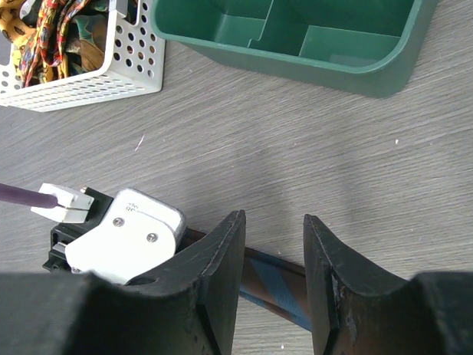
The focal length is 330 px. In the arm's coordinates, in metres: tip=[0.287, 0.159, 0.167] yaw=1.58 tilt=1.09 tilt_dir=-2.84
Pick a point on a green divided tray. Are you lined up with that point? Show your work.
Green divided tray: at (336, 44)
Going straight down, the gripper lands at: (363, 226)
Gap right in the picture ~ -0.017 m
Gap up in the picture ~ 0.168 m
Picture right, in the arm's axes = (cos(yaw), sin(yaw)) = (cos(1.58), sin(1.58)) = (-0.009, 1.000)
Picture up, in the arm's axes = (-sin(yaw), cos(yaw)) = (-1.000, -0.009)
Move = gap right * picture right + gap up * picture up = -0.017 * (-0.009, 1.000) + 0.168 * (-1.000, -0.009) = (-0.168, -0.019) m
Target = tip + move = (0.287, 0.159) + (-0.168, -0.019) = (0.119, 0.140) m
Distance to move = sqrt((-0.168)**2 + (-0.019)**2) = 0.169 m
Lined up (within 0.02 m)? 0.169 >= 0.02, so no
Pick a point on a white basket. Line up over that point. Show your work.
White basket: at (129, 76)
Going straight down, the gripper lands at: (363, 226)
Gap right in the picture ~ -0.234 m
Gap up in the picture ~ 0.162 m
Picture right, in the arm's axes = (cos(yaw), sin(yaw)) = (cos(1.58), sin(1.58)) = (-0.009, 1.000)
Picture up, in the arm's axes = (-sin(yaw), cos(yaw)) = (-1.000, -0.009)
Move = gap right * picture right + gap up * picture up = -0.234 * (-0.009, 1.000) + 0.162 * (-1.000, -0.009) = (-0.160, -0.235) m
Target = tip + move = (0.287, 0.159) + (-0.160, -0.235) = (0.127, -0.076) m
Distance to move = sqrt((-0.160)**2 + (-0.235)**2) = 0.284 m
Lined up before moving (within 0.02 m)? 0.284 >= 0.02, so no
